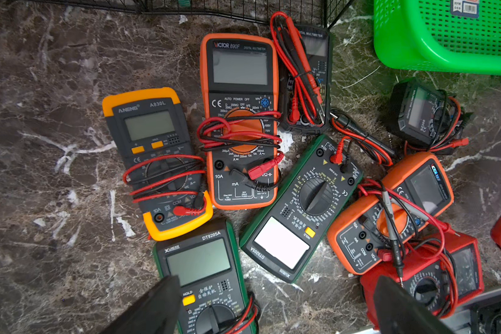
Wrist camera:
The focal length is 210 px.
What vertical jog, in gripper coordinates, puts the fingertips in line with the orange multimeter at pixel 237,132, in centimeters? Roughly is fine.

up 3

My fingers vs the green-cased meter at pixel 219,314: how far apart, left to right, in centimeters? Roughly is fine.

left 6

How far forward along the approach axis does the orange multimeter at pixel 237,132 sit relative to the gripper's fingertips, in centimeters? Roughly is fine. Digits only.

13

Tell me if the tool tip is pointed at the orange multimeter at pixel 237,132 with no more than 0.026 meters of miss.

No

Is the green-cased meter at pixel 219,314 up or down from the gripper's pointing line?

down

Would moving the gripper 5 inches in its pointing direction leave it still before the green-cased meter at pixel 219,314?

No

